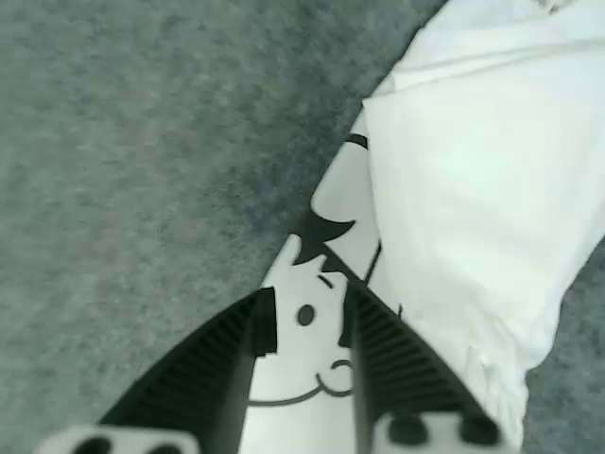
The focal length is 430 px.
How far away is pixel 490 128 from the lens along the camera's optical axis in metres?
0.17

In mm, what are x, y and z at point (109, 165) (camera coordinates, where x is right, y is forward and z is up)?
(-105, 235, 35)

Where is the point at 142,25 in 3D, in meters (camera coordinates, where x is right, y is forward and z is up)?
(-0.087, 0.236, 0.112)

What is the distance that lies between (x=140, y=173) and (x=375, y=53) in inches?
5.44

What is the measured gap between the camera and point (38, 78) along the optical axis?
0.806ft

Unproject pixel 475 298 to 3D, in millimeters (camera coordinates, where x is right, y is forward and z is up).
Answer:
(68, 167, -27)

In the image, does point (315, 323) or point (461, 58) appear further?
point (315, 323)

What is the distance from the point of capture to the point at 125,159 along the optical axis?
233 mm

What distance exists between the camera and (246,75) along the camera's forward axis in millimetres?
225

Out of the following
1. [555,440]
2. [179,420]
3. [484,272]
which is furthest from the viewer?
[555,440]

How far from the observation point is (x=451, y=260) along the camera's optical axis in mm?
170

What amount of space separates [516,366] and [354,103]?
5.44 inches

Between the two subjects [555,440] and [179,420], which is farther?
[555,440]

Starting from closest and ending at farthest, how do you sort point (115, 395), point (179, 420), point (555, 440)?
point (179, 420)
point (555, 440)
point (115, 395)

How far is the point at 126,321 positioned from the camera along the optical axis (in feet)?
0.74

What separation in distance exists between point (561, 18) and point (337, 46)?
0.330ft

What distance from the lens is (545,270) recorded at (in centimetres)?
16.3

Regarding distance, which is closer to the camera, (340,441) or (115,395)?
(340,441)

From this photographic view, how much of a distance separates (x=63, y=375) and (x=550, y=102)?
26.6 centimetres

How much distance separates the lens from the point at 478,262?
16.8 cm

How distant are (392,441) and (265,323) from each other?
0.06 m

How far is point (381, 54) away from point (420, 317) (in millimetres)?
130

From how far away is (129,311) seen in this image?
227mm
